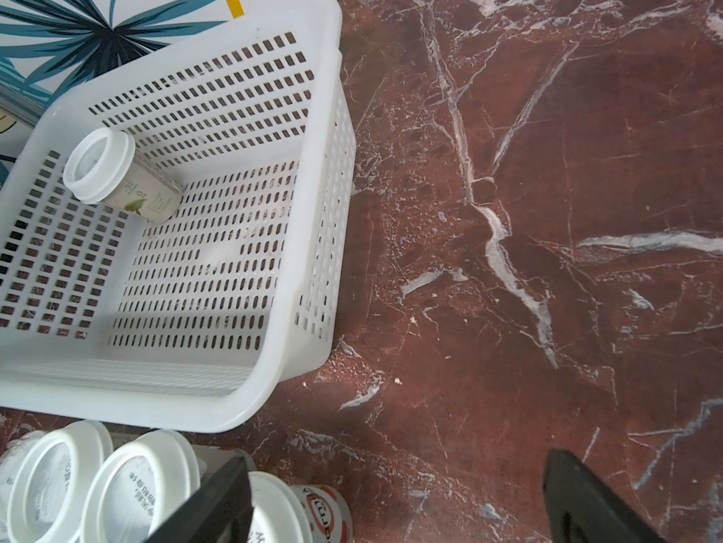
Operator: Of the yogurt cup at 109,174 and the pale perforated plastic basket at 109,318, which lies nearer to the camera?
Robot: yogurt cup
